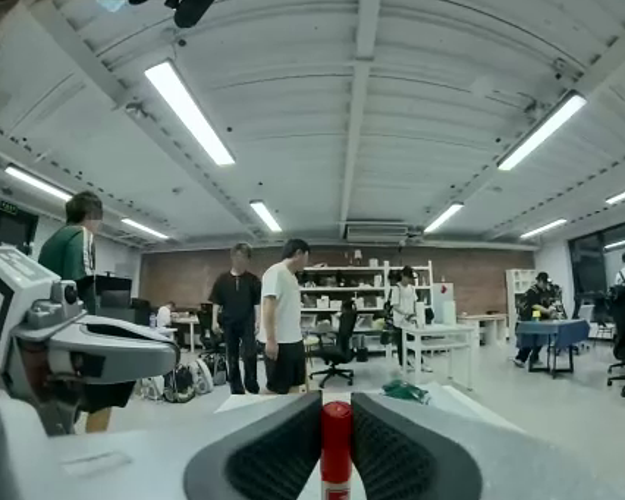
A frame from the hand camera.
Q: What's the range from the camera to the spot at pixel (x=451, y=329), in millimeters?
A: ~2015 millimeters
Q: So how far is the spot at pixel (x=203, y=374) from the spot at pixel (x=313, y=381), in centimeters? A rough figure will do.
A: ~142 centimeters
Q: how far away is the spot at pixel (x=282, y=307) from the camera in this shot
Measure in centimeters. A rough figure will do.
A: ~162 centimeters
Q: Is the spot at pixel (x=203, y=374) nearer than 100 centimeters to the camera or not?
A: Nope
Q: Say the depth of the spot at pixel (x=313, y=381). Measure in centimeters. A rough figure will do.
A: ~264 centimeters
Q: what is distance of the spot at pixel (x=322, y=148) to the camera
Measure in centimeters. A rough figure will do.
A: ~253 centimeters
